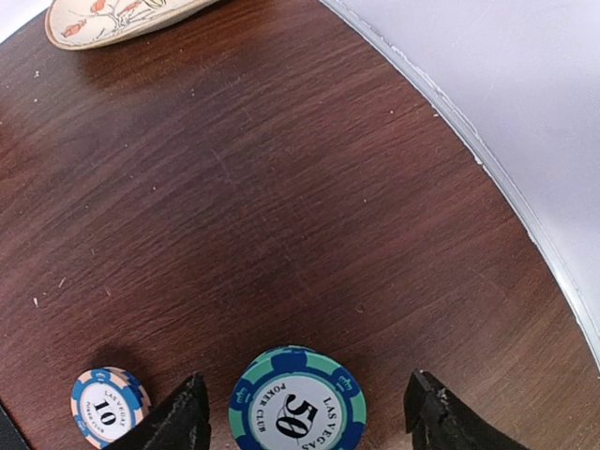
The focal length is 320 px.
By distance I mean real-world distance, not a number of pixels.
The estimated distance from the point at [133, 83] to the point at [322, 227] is 14.9 cm.
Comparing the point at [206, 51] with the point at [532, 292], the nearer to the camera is the point at [532, 292].
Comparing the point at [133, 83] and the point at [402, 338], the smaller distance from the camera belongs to the point at [402, 338].
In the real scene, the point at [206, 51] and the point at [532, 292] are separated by 23.5 cm, point to point.
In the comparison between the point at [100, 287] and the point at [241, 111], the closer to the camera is the point at [100, 287].
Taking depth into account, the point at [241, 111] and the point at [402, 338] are 13.8 cm apart.
